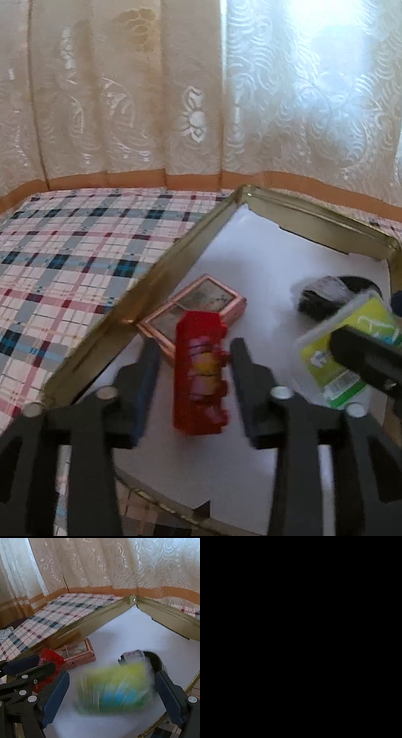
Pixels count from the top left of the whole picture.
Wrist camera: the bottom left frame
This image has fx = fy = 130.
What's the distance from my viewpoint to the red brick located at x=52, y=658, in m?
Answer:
0.168 meters
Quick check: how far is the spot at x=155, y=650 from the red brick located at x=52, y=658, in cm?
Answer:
15.4 centimeters
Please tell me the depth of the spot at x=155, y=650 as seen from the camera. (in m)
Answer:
0.196 meters
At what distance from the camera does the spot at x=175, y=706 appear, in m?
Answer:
0.066 meters
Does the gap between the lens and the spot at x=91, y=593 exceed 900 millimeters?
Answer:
no
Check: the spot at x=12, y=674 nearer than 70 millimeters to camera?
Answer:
no
